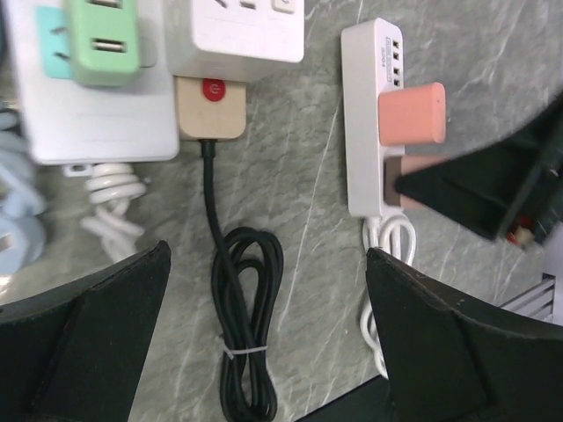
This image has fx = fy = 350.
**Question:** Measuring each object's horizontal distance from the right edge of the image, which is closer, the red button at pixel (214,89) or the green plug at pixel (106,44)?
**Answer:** the red button

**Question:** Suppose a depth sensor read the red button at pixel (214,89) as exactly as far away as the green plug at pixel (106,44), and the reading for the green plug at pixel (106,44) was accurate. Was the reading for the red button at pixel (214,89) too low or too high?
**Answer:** too low

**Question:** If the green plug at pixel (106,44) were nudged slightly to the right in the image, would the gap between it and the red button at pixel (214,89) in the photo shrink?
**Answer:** yes

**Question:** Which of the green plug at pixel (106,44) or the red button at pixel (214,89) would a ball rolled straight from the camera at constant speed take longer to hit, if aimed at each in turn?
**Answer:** the red button

